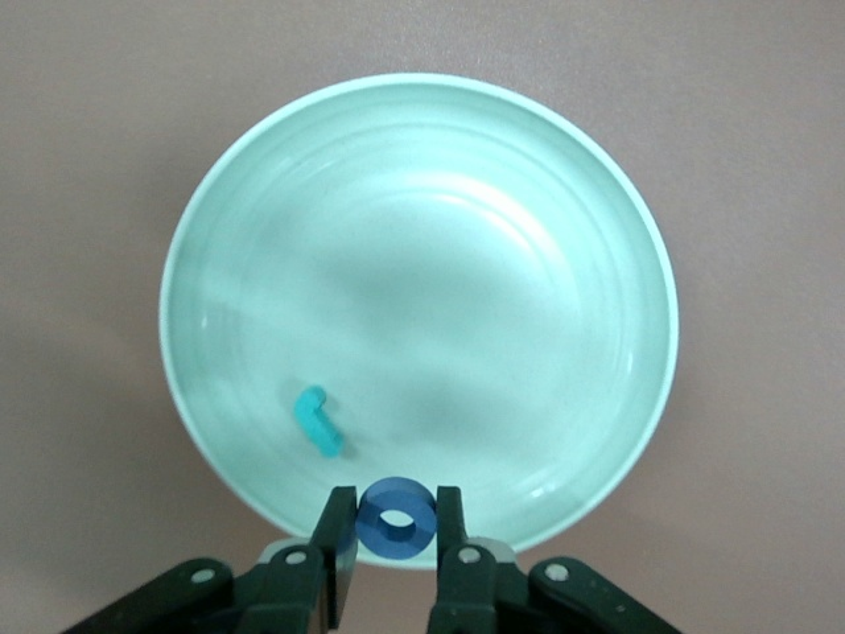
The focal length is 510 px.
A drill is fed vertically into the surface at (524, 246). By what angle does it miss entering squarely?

4 degrees

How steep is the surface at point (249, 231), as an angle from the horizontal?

25 degrees

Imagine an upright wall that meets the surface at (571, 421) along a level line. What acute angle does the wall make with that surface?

68 degrees

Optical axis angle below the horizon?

74 degrees

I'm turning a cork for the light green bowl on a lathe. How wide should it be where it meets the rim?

190 millimeters

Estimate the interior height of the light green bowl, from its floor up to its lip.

20 millimeters

